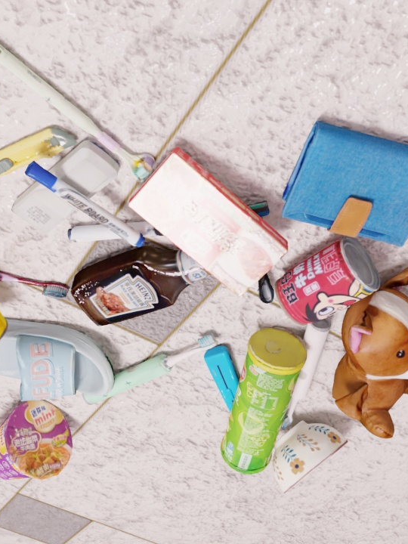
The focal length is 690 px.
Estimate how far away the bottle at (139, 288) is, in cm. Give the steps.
Edge pixels: (77, 303), (193, 261)
Real size across the view ≈ 14.0 cm
Size in pixels = √((193 - 77)² + (303 - 261)²) = 123 px
Distance from the camera = focal length × real size / size in pixels = 690 × 14.0 / 123 = 78.5 cm
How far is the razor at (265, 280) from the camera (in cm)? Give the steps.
Edge pixels: (258, 201), (270, 302)
Real size across the view ≈ 11.1 cm
Size in pixels = √((270 - 258)² + (302 - 201)²) = 102 px
Distance from the camera = focal length × real size / size in pixels = 690 × 11.1 / 102 = 75.1 cm
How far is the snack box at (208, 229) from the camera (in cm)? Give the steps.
Edge pixels: (151, 174), (268, 272)
Real size across the view ≈ 15.4 cm
Size in pixels = √((268 - 151)² + (272 - 174)²) = 153 px
Distance from the camera = focal length × real size / size in pixels = 690 × 15.4 / 153 = 69.5 cm
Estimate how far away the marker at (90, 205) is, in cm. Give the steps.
Edge pixels: (27, 166), (144, 244)
Real size across the view ≈ 14.2 cm
Size in pixels = √((144 - 27)² + (244 - 166)²) = 141 px
Distance from the camera = focal length × real size / size in pixels = 690 × 14.2 / 141 = 69.5 cm
